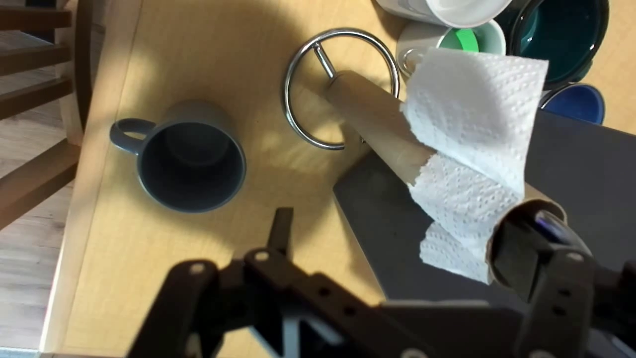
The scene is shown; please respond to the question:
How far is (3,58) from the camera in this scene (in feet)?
1.25

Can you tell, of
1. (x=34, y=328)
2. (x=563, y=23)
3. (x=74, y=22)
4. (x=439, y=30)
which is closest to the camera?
(x=439, y=30)

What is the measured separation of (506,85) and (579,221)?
134 mm

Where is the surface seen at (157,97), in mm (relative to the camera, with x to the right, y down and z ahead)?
(-166, -84, 370)

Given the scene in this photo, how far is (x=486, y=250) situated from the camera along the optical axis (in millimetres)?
150

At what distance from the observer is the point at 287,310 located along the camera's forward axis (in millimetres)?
93

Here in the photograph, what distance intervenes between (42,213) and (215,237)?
1.00 meters

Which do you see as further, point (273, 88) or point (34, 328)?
point (34, 328)

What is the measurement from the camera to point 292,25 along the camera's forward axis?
0.37m

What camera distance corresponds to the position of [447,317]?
91 millimetres

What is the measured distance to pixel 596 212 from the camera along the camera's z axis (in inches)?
8.86

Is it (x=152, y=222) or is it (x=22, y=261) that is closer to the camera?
(x=152, y=222)

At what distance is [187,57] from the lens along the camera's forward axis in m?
0.36

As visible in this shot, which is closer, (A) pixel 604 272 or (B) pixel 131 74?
(A) pixel 604 272

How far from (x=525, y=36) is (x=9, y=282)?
1.58 m

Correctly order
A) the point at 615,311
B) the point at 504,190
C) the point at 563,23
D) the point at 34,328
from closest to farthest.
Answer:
the point at 615,311, the point at 504,190, the point at 563,23, the point at 34,328

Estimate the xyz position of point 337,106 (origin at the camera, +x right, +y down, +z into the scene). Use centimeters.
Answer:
(1.6, -7.2, 35.7)

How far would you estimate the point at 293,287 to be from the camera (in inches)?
3.64

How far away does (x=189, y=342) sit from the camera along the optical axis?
0.08m

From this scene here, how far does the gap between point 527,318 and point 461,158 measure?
0.09 meters

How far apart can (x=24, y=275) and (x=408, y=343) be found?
61.15 inches

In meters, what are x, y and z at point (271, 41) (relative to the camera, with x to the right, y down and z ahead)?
(-0.051, -0.141, 0.373)
